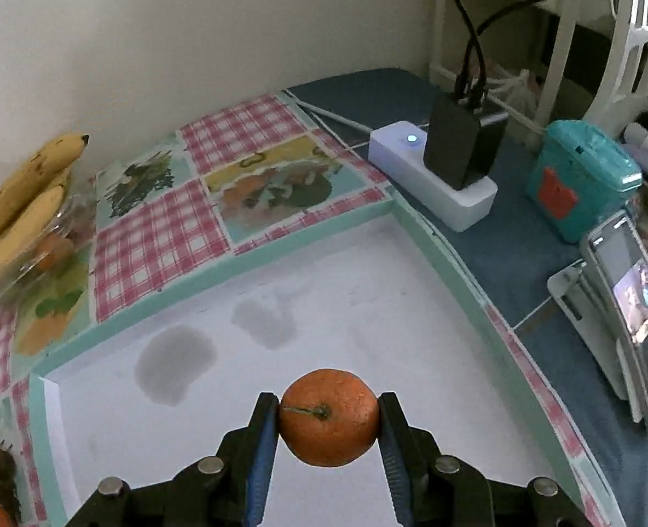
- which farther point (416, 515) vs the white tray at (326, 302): white tray at (326, 302)
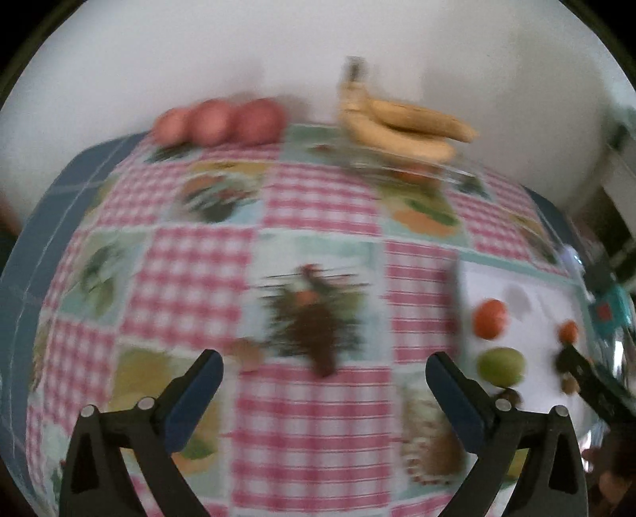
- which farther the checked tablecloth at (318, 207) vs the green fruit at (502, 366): checked tablecloth
